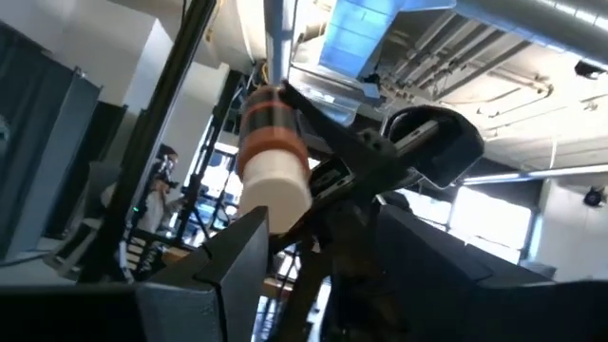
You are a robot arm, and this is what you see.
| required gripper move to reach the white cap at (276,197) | left 20 mm; up 6 mm; forward 7 mm |
